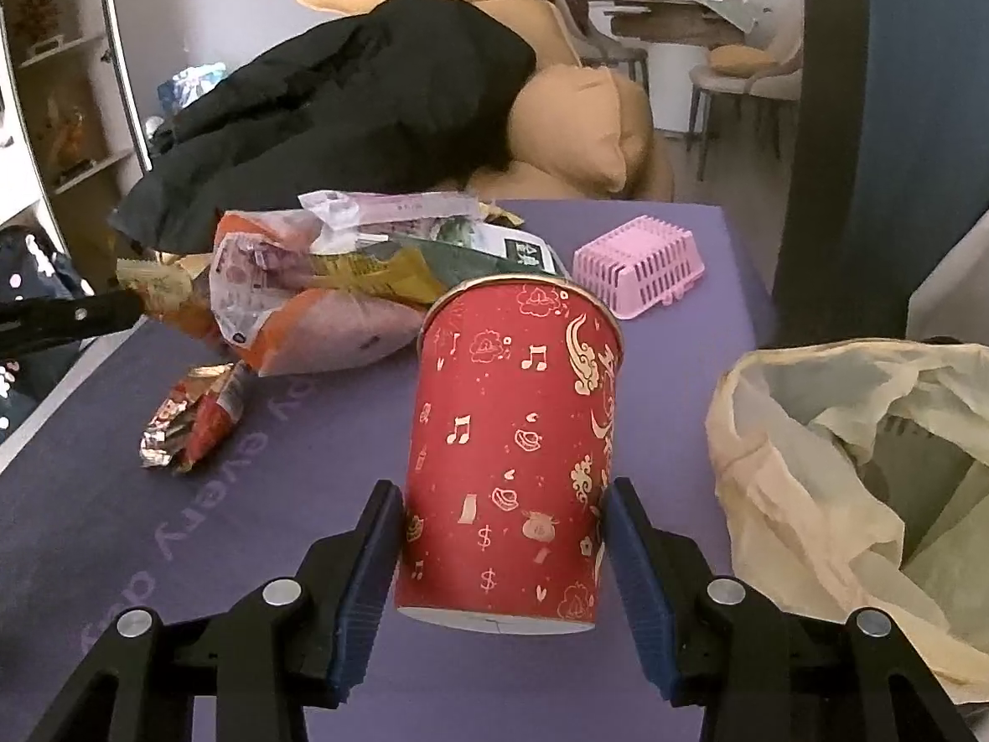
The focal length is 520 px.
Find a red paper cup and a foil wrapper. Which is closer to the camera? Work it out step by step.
Red paper cup: at (515, 451), depth ≈ 11.3 cm
Foil wrapper: at (200, 417), depth ≈ 25.3 cm
Compare the depths: 11.3 < 25.3
Answer: red paper cup
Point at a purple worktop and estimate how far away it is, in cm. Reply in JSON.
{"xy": [502, 723], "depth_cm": 14.1}
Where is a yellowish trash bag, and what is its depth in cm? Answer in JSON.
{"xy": [929, 497], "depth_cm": 24.7}
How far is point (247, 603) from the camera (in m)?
0.071
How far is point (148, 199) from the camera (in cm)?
53.9
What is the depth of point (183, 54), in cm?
156.6
